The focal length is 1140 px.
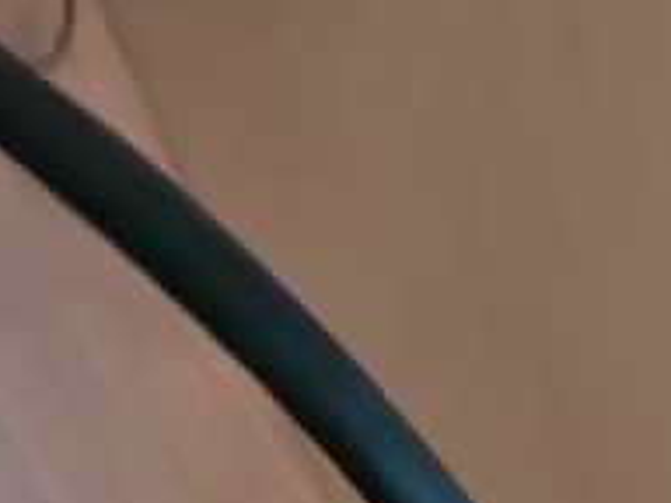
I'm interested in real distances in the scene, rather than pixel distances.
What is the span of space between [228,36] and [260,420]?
242mm

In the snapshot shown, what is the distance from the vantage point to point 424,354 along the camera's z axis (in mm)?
665

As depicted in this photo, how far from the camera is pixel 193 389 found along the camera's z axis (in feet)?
2.301

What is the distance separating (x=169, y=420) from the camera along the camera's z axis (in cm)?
68.7

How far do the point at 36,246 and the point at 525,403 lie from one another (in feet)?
0.888

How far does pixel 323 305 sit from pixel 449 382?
89 millimetres

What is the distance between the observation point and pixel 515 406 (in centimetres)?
64.3

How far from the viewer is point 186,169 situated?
2.311 feet

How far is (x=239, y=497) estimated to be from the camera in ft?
2.364

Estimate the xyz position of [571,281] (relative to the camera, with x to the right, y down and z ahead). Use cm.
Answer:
(12.2, 1.5, 58.1)

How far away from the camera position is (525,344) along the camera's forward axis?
0.618m

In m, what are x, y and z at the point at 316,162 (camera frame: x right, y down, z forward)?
(-0.008, -0.049, 0.643)

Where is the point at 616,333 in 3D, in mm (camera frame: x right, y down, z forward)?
(146, 43, 578)

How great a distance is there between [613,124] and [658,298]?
0.094m

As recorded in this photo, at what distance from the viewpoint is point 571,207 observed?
560 millimetres

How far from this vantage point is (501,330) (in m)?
0.624
